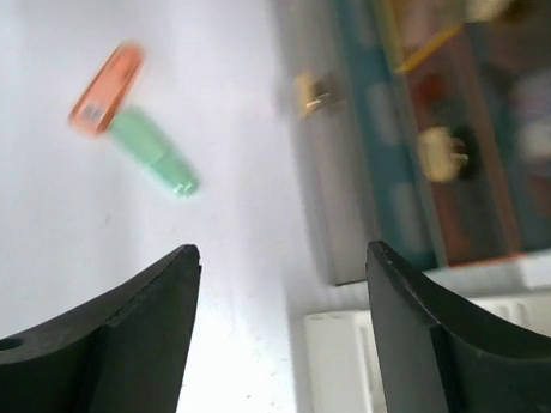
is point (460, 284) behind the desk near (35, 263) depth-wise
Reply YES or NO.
YES
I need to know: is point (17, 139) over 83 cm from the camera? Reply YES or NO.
NO
